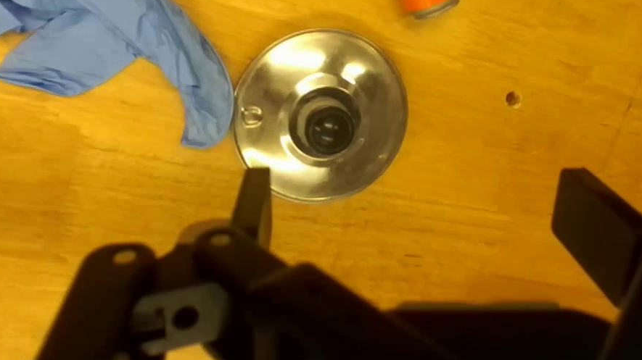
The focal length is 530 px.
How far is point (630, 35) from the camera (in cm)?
31.7
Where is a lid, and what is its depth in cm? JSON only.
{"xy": [320, 92], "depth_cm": 26.6}
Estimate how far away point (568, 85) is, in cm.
31.7
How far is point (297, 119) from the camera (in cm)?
26.8
